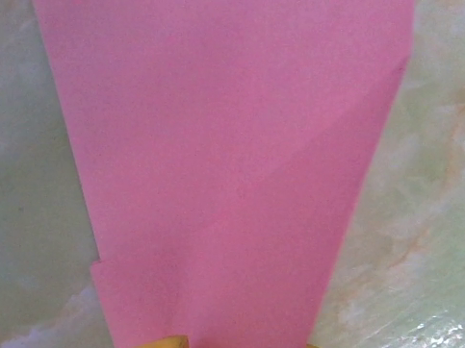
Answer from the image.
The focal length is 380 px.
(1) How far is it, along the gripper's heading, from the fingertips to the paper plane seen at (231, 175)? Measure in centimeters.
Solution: The paper plane seen at (231, 175): 2.7 cm.
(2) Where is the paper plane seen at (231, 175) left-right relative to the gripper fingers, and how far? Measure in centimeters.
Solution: Approximately 0.1 cm right.
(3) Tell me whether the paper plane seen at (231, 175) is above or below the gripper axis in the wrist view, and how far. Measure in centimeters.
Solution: About 3.1 cm up.
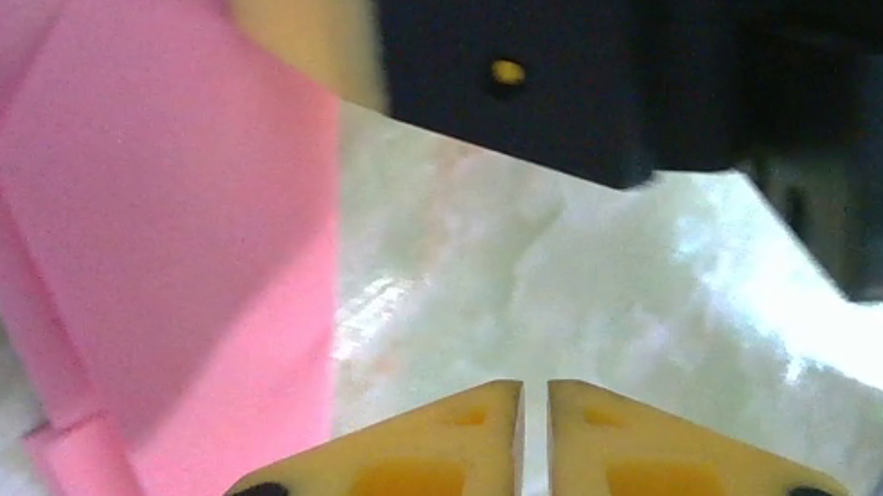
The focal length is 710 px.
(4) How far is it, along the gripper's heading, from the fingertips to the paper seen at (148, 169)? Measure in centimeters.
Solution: The paper seen at (148, 169): 2.3 cm.
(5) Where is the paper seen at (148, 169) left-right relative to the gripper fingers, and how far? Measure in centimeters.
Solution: Approximately 5.9 cm left.
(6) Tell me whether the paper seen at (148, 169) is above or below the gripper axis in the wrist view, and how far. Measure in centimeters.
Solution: About 1.7 cm up.
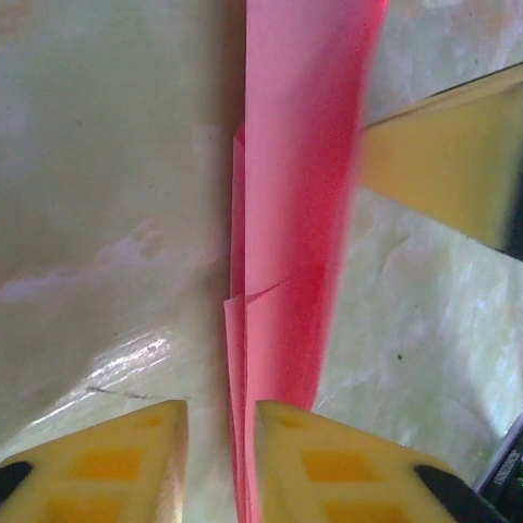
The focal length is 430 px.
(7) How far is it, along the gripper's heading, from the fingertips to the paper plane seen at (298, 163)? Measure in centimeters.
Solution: The paper plane seen at (298, 163): 6.9 cm.
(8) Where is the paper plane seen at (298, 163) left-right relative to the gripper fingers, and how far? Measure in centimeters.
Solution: Approximately 2.4 cm right.
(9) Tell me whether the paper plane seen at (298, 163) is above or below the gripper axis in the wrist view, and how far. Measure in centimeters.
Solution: About 3.2 cm up.
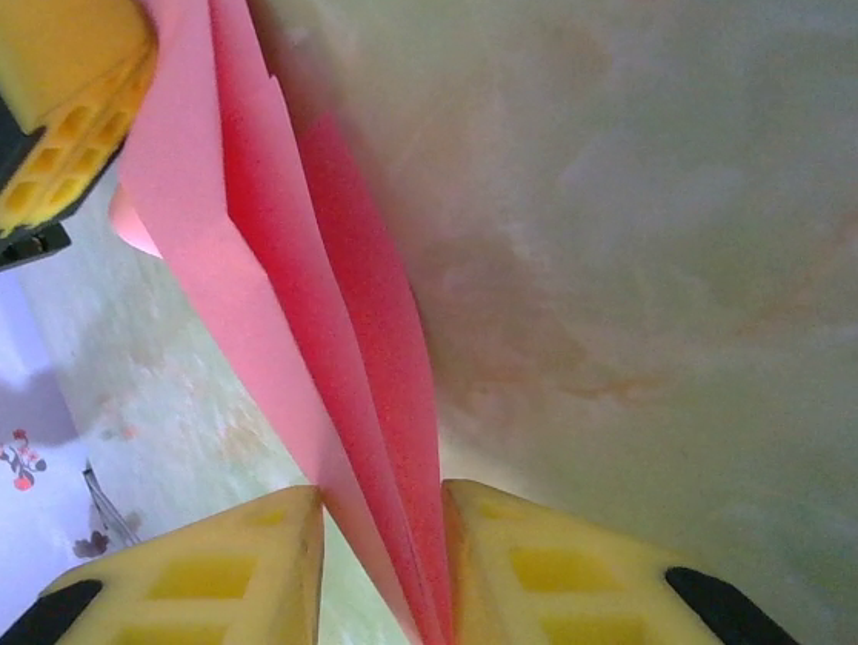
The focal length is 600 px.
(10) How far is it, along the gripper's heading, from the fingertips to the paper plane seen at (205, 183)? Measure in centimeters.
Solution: The paper plane seen at (205, 183): 4.1 cm.
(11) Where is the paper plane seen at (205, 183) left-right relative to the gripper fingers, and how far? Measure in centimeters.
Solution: Approximately 3.3 cm left.
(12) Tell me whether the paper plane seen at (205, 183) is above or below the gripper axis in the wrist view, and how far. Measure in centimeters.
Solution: About 4.0 cm up.
